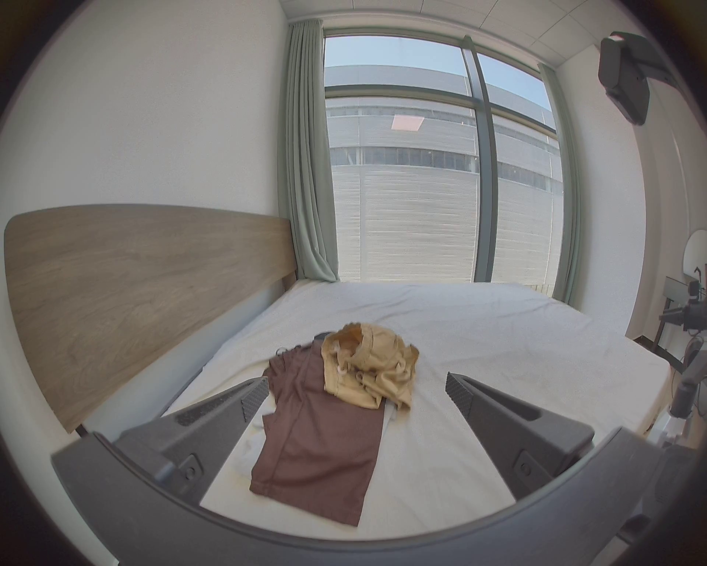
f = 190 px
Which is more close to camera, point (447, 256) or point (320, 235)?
point (320, 235)
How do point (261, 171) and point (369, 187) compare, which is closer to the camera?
point (261, 171)
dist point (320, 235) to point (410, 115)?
about 1.30 m
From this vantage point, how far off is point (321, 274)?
about 1.40 m
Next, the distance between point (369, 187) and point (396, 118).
about 0.67 m
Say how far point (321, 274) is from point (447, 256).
about 1.08 m
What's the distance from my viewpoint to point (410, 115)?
about 1.26 m
